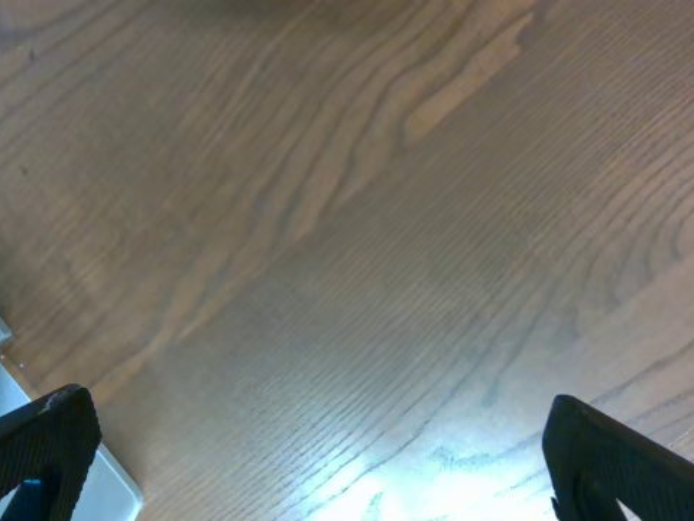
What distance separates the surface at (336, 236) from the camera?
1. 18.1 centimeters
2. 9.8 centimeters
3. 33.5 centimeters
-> 3
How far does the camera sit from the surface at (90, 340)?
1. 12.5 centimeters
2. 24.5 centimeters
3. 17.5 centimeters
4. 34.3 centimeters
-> 4
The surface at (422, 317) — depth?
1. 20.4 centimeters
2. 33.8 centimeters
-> 2
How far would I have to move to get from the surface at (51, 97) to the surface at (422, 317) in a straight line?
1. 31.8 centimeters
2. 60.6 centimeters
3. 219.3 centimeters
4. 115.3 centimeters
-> 1
